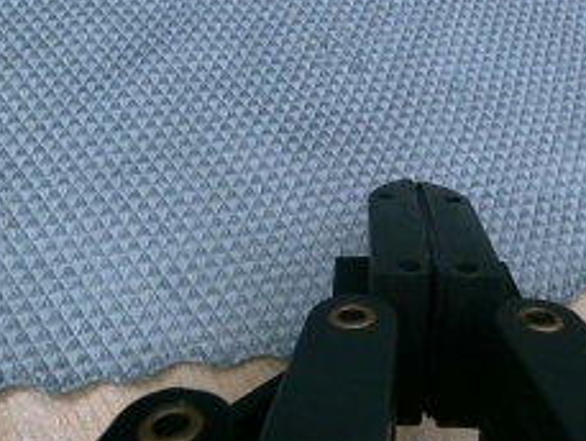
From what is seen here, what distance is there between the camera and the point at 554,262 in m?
0.11

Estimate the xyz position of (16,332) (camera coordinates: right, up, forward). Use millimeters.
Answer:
(-51, -21, 111)

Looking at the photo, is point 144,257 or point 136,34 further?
point 136,34

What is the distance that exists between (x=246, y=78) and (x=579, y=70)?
0.08 metres

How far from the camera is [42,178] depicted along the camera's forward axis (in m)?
0.13

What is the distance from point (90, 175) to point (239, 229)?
1.38 inches

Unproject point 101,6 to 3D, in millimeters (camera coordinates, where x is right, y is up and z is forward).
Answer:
(-47, 53, 144)

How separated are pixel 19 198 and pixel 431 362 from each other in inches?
3.66

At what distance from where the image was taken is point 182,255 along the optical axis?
0.12 m

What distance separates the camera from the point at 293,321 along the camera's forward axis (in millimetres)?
102

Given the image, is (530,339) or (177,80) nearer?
(530,339)

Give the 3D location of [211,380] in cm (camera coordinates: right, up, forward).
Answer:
(-1.4, -2.9, 10.4)

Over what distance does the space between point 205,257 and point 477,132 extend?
67 mm

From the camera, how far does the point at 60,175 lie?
0.413ft

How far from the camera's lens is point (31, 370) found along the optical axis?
0.11 meters

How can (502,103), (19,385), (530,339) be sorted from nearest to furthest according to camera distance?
1. (530,339)
2. (19,385)
3. (502,103)

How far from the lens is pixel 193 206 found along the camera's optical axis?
0.393ft

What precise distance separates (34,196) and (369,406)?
0.10m

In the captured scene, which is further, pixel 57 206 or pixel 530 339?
pixel 57 206

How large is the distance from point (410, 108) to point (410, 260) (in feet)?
0.20

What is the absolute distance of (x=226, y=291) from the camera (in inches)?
4.39

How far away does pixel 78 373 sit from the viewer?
107mm

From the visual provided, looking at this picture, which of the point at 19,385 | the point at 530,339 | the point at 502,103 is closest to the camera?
the point at 530,339
